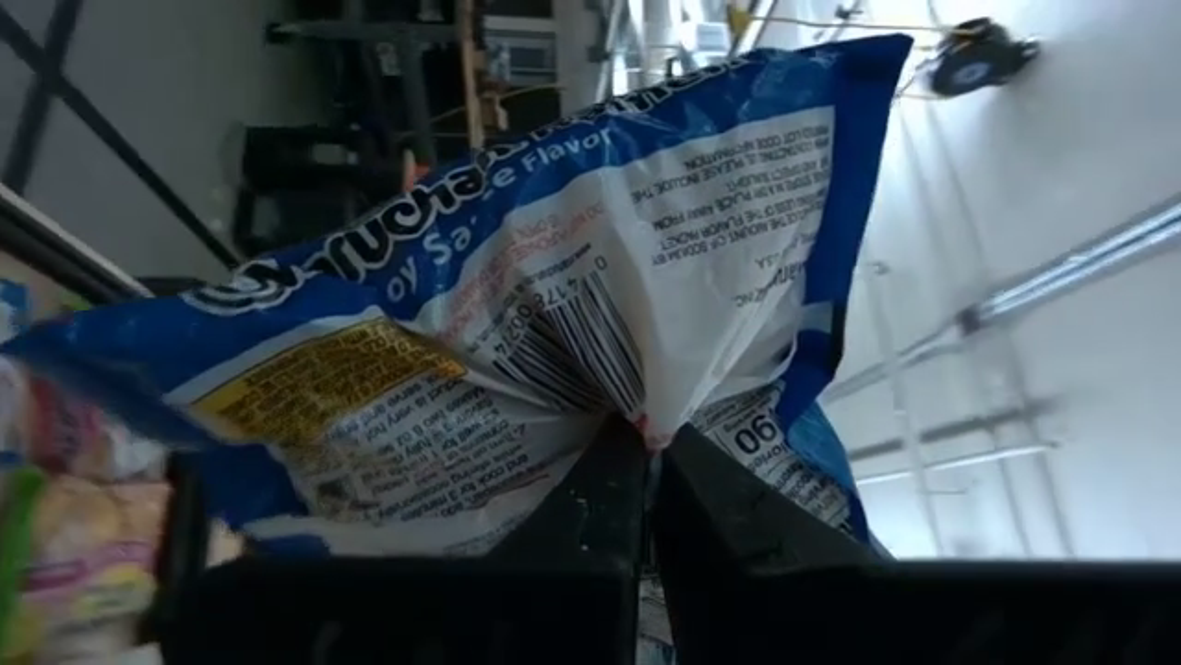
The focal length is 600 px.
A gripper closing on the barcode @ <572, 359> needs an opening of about 1.9 centimetres.
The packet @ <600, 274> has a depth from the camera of 10.2 centimetres.
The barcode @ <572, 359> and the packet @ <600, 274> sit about 1.5 centimetres from each other.
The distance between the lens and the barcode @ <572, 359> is 10.3 centimetres.
